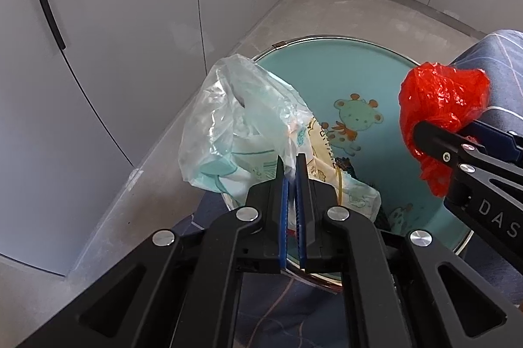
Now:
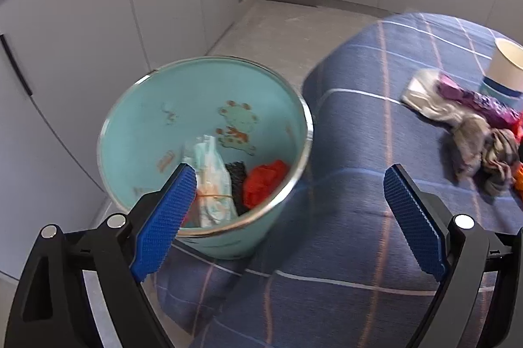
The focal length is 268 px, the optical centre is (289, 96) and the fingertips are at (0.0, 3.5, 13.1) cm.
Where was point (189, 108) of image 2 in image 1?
[305, 96]
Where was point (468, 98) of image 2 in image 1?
out of view
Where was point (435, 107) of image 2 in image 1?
out of view
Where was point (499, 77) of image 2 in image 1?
out of view
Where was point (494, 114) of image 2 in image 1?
out of view
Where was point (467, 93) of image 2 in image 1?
out of view
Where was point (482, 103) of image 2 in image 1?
out of view
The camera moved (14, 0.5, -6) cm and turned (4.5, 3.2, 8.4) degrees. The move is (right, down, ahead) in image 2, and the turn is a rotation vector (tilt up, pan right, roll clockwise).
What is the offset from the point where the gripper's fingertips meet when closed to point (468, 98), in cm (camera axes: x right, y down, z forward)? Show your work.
Match in image 1: out of view, so can't triangulate
Depth by eye: about 22.7 cm
Right of the camera: about 18.1 cm
Down from the camera: about 0.2 cm
From the fingertips = (right, down, depth) - fingertips = (18.1, 0.2, 22.7) - (0.0, 3.5, 13.1) = (18.1, -3.3, 9.6) cm
Between the fingers? no
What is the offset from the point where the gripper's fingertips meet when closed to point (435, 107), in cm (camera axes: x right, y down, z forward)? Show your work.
Match in image 1: out of view, so can't triangulate
Depth by eye: about 24.3 cm
Right of the camera: about 14.9 cm
Down from the camera: about 1.1 cm
From the fingertips = (right, down, depth) - fingertips = (14.9, 1.1, 24.3) - (0.0, 3.5, 13.1) = (14.9, -2.4, 11.2) cm
Between the fingers? no
